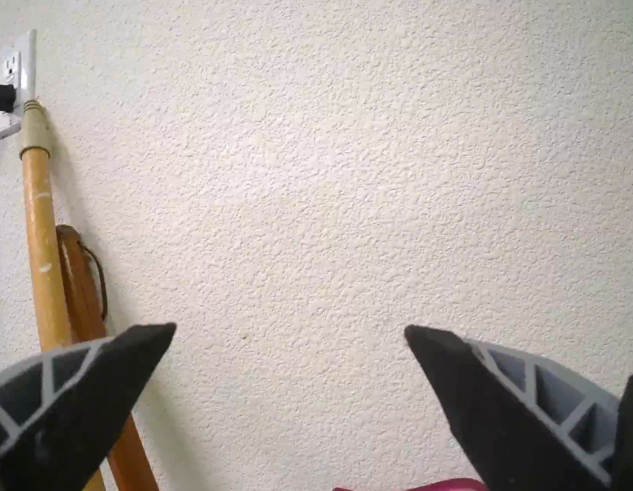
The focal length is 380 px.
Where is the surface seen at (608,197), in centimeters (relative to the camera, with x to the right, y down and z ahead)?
(19.5, -3.1, 23.4)

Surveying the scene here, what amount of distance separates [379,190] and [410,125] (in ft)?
0.165

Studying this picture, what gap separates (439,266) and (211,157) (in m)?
0.194

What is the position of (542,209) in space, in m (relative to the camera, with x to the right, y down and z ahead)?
(0.151, -0.023, 0.245)

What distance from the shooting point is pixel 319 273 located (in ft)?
0.920

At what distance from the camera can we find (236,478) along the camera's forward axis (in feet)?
0.989

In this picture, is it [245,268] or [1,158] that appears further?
[1,158]

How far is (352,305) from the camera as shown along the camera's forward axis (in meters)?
0.276

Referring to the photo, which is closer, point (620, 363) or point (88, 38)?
point (620, 363)

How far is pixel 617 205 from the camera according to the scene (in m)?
0.233

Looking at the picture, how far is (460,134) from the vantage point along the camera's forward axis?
0.837 ft

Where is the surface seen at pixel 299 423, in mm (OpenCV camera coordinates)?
(-12, 138, 287)

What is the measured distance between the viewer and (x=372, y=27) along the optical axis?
26.6 centimetres

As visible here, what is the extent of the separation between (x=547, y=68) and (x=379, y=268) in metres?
0.180

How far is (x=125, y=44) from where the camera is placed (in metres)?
0.316

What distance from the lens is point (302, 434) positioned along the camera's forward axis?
0.941ft

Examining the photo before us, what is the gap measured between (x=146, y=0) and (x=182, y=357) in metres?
0.328

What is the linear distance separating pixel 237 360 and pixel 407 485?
0.524 feet

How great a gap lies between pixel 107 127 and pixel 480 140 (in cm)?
31.7

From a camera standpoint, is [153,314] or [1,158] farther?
[1,158]

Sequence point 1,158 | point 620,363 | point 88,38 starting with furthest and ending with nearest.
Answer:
point 1,158 → point 88,38 → point 620,363

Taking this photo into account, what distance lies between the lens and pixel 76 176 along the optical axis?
33.4 cm

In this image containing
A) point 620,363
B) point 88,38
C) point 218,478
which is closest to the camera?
point 620,363
